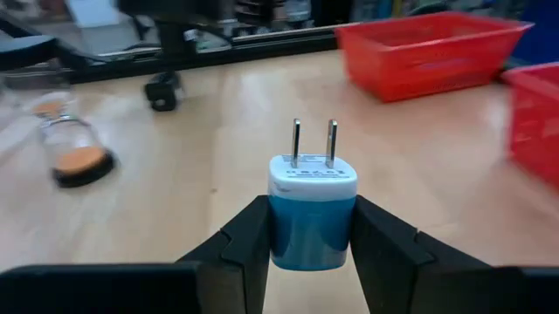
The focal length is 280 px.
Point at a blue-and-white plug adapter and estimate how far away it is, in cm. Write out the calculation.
Position in the image: (313, 179)
Endpoints: (269, 194), (355, 194)
Apparent size = 355 - 269 = 86 px
Physical size ~ 2.7 cm
Depth = focal length * physical size / apparent size = 280 * 2.7 / 86 = 8.8 cm
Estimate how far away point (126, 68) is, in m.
0.426
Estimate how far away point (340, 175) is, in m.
0.090
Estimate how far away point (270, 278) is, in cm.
13.8
